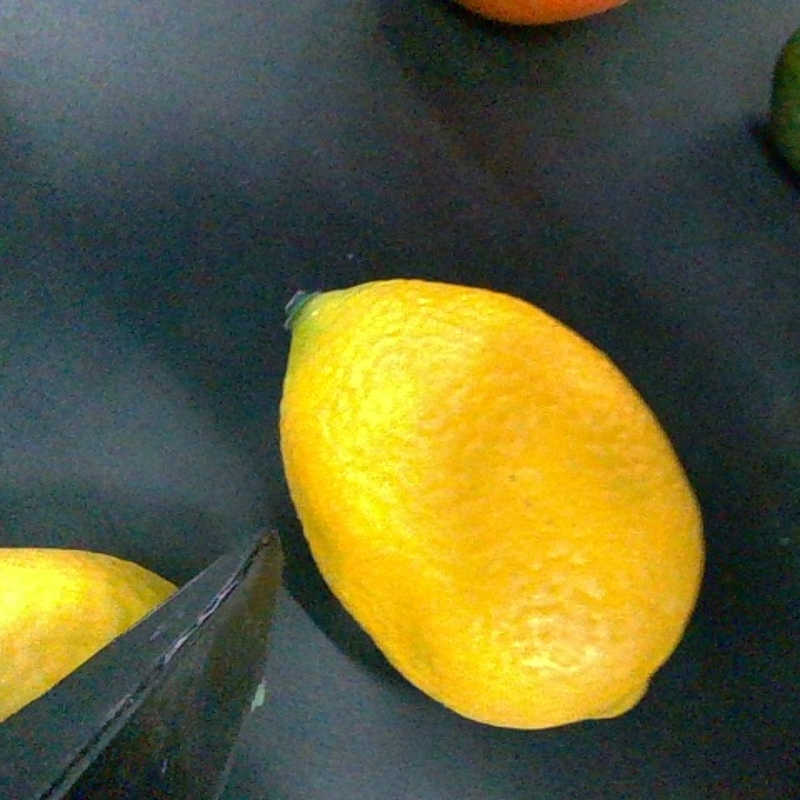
To face the lemon located at (494,495) head-on, the arm should shift in its camera frame up.
